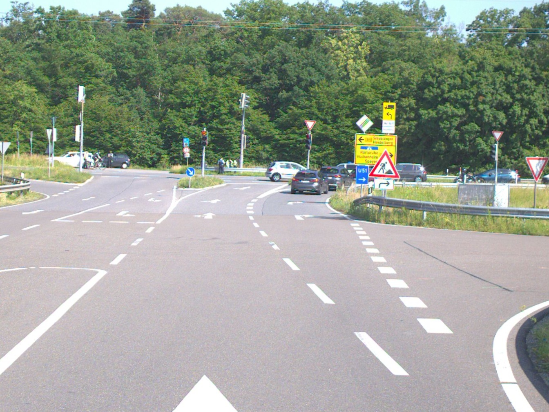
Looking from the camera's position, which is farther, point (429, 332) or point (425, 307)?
point (425, 307)

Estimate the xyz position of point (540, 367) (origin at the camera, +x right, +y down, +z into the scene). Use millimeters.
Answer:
(2212, 1334, 11715)

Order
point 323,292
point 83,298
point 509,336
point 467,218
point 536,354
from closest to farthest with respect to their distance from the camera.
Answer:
1. point 536,354
2. point 509,336
3. point 83,298
4. point 323,292
5. point 467,218

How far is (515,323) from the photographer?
605 inches

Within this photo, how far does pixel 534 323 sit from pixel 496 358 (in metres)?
3.31

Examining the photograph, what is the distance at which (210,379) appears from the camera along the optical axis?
1055cm

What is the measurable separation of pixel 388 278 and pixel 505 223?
20719 mm

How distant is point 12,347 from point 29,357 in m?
0.67

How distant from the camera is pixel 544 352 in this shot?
12.9 metres

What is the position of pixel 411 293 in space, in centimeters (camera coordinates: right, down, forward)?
(186, 118, 1906)

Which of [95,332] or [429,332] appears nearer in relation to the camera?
[95,332]

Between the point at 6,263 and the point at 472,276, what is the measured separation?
7.64 m

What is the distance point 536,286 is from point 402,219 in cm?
2494

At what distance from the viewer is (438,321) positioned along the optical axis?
1522 cm

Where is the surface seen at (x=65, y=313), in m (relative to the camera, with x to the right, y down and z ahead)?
(-2.25, 1.15, 15.02)

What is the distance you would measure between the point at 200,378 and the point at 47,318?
4.31 meters

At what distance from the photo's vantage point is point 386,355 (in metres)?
12.2

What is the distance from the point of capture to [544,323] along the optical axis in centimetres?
1541

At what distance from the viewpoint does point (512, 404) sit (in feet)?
31.6

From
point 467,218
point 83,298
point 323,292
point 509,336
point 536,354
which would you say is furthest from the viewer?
point 467,218

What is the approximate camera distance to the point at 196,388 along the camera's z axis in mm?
10143

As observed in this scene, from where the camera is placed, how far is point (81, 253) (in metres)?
26.0

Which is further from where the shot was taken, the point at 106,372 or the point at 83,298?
the point at 83,298
